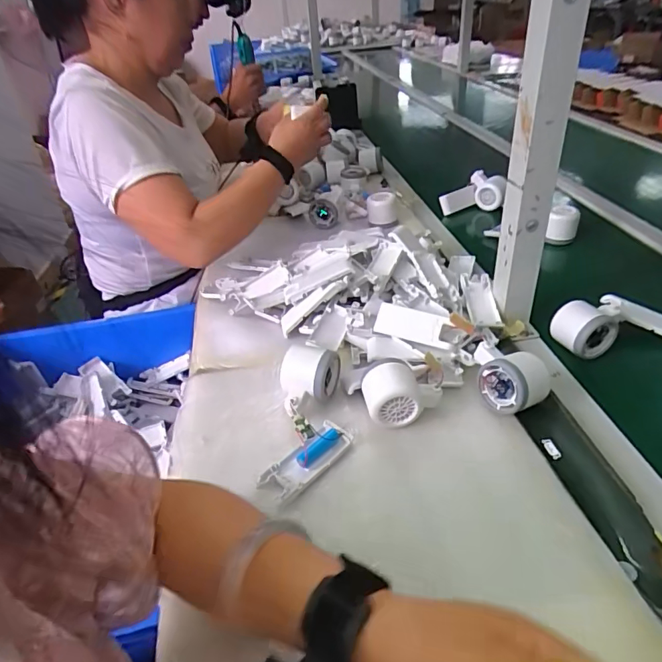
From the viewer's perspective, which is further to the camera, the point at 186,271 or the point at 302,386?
the point at 186,271

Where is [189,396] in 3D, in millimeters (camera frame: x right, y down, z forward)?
(-168, 78, 574)

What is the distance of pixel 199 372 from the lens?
0.600 metres

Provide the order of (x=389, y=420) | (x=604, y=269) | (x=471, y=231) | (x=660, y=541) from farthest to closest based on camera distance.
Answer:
(x=471, y=231), (x=604, y=269), (x=389, y=420), (x=660, y=541)

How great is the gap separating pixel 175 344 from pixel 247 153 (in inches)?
17.16

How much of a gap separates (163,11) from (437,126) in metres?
1.191

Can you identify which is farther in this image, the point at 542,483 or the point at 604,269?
the point at 604,269

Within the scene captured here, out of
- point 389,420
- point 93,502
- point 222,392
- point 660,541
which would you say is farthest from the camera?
point 222,392

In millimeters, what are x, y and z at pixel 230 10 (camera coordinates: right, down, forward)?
(-260, -833, 1254)

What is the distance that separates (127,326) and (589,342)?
724mm

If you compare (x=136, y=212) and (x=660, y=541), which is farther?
(x=136, y=212)

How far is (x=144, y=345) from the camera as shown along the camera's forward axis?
865 mm

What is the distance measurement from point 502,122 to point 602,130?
43.44 inches

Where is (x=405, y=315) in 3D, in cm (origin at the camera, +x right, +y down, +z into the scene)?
(9.1, -1.9, 59.6)

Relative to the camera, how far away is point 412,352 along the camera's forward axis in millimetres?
578

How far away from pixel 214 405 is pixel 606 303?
1.699 feet

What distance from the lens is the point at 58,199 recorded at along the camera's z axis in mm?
822

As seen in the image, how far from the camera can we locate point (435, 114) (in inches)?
66.06

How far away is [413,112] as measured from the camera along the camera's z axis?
6.013 ft

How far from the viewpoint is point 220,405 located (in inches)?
21.99

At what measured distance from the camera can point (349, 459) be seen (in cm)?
48.3

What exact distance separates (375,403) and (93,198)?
63.8cm

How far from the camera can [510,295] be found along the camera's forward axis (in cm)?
62.2
